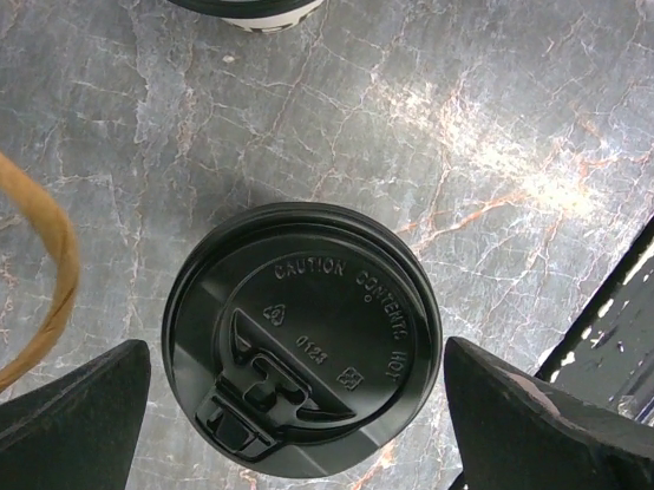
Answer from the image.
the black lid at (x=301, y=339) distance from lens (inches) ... 6.0
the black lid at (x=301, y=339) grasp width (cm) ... 8.5
